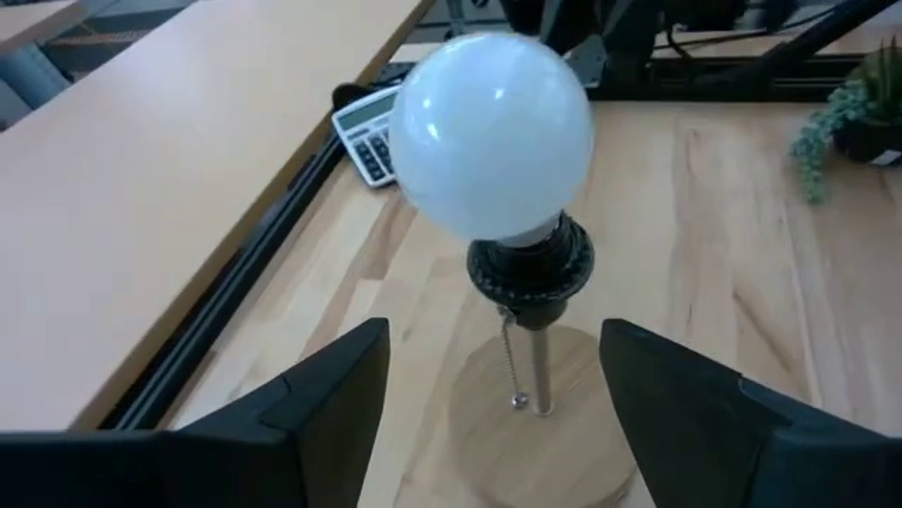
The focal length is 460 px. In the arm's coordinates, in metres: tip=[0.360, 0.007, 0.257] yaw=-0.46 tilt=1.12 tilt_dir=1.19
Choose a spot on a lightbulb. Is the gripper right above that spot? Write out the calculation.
Lightbulb: pixel (491, 137)
Spot straight below the gripper: below the image
Offset right in the image ≈ 0.004 m
Offset up in the image ≈ 0.043 m
Image right, in the arm's axes = (cos(yaw), sin(yaw)) = (cos(-0.46), sin(-0.46)) = (0.896, -0.444)
Image up, in the arm's axes = (-sin(yaw), cos(yaw)) = (0.444, 0.896)
Move = offset right × image right + offset up × image up = 0.004 × (0.896, -0.444) + 0.043 × (0.444, 0.896) = (0.023, 0.037) m
Goal = tip + move = (0.360, 0.007) + (0.023, 0.037) = (0.383, 0.044) m
Length of the move = √(0.023² + 0.037²) = 0.044 m
Lined up (within 0.02 m)? 0.044 ≥ 0.02, so no
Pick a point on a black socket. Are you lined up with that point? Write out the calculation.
Black socket: pixel (530, 268)
Spot straight below the gripper: below the image
Offset right in the image ≈ 0.013 m
Offset up in the image ≈ 0.063 m
Image right, in the arm's axes = (cos(yaw), sin(yaw)) = (cos(-0.46), sin(-0.46)) = (0.896, -0.444)
Image up, in the arm's axes = (-sin(yaw), cos(yaw)) = (0.444, 0.896)
Move = offset right × image right + offset up × image up = 0.013 × (0.896, -0.444) + 0.063 × (0.444, 0.896) = (0.040, 0.051) m
Goal = tip + move = (0.360, 0.007) + (0.040, 0.051) = (0.400, 0.058) m
Length of the move = √(0.040² + 0.051²) = 0.065 m
Lined up (within 0.02 m)? 0.065 ≥ 0.02, so no
